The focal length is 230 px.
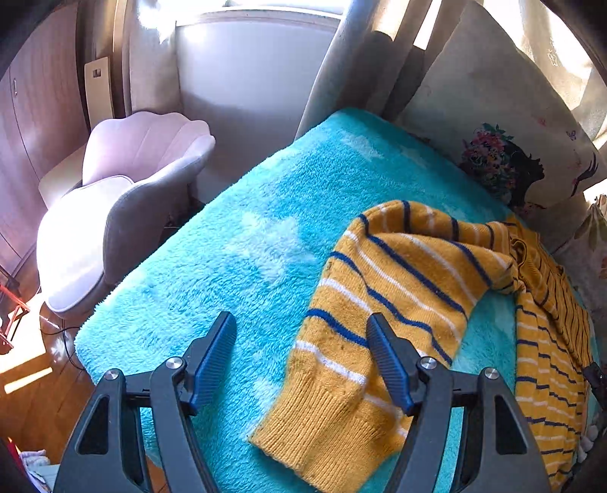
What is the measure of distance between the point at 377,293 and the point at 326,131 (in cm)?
19.6

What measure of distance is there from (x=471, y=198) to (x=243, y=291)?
33.7 cm

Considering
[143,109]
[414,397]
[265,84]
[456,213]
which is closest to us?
[414,397]

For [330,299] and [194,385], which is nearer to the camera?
[194,385]

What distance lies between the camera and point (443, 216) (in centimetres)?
16.5

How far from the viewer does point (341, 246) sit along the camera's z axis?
0.15 meters

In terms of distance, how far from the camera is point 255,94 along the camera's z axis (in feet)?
1.65

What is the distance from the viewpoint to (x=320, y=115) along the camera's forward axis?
33.1cm

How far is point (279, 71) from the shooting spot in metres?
0.43

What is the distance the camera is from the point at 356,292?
13.3 centimetres

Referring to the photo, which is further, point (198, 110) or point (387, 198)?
point (198, 110)

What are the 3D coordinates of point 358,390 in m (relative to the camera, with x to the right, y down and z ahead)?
(0.028, 0.066, 0.097)

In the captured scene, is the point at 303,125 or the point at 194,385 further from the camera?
the point at 303,125

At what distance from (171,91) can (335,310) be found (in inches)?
32.62

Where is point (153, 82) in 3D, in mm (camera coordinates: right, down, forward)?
(-452, -526, 456)

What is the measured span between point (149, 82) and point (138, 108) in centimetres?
10.5

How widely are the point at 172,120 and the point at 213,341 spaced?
0.74 metres

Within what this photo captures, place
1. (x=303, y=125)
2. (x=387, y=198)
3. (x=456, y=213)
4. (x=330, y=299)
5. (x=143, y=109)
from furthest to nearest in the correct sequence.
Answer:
(x=143, y=109), (x=303, y=125), (x=456, y=213), (x=387, y=198), (x=330, y=299)

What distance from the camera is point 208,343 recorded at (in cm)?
8.9

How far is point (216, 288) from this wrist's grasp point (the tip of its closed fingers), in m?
0.05

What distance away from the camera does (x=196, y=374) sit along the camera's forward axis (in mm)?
71

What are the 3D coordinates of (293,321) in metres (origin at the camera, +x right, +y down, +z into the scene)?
(-0.005, 0.039, 0.130)

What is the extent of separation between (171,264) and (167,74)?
2.416 ft

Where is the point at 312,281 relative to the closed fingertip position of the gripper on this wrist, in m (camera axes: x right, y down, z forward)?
(0.007, -0.017, 0.017)

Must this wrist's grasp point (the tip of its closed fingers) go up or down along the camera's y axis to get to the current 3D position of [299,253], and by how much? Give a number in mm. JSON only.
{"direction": "up", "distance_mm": 35}

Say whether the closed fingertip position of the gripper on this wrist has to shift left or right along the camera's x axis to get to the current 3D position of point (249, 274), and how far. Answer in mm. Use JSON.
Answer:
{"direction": "left", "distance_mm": 31}

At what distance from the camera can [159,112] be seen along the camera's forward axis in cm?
56.0
